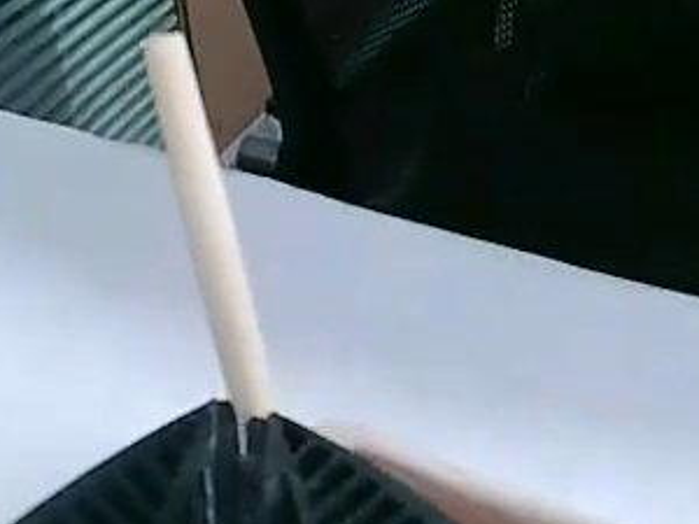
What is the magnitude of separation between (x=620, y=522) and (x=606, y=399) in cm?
4.6

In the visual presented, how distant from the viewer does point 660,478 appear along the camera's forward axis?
1.053ft

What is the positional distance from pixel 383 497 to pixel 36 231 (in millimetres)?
311

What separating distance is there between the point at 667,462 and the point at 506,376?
56 millimetres

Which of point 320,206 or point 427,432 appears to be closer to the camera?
point 427,432

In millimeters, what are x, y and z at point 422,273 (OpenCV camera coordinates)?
(27, 4, 385)

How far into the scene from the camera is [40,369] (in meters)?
0.349

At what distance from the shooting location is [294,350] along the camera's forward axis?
1.170ft

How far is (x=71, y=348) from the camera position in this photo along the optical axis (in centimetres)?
35.6

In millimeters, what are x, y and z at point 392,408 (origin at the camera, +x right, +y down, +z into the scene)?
(14, 47, 338)

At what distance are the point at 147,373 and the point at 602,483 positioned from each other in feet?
0.489

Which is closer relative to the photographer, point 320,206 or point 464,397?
point 464,397

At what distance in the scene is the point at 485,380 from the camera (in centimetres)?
34.7

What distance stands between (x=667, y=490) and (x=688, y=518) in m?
0.011

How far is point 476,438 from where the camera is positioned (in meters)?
0.330

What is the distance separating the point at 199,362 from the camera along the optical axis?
353 millimetres

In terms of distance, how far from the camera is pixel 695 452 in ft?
1.077

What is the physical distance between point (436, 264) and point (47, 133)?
180 millimetres

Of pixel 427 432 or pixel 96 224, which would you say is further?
pixel 96 224

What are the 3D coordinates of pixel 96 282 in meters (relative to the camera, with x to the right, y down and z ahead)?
(-0.092, 0.008, 0.379)

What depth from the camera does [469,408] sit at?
0.339 metres
